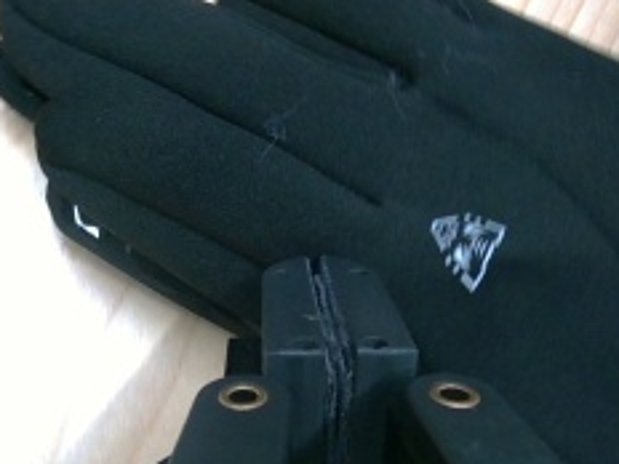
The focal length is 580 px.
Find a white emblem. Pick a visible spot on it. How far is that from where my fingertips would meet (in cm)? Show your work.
Where the fingertips would meet: pixel (326, 327), depth ≈ 11.2 cm
White emblem: pixel (468, 236), depth ≈ 11.2 cm
Ahead = object depth - fingertip depth = 11.2 - 11.2 = 0.0 cm
Right of the fingertips ≈ 2.8 cm
Down from the fingertips ≈ -1.8 cm
Total distance = sqrt(ahead^2 + right^2 + down^2) = sqrt(0.0^2 + 2.8^2 + (-1.8)^2) = 3.3 cm
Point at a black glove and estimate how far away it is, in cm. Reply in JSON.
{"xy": [590, 228], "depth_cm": 11.2}
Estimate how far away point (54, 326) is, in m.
0.117
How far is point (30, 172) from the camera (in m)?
0.128
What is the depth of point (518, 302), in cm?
10.8
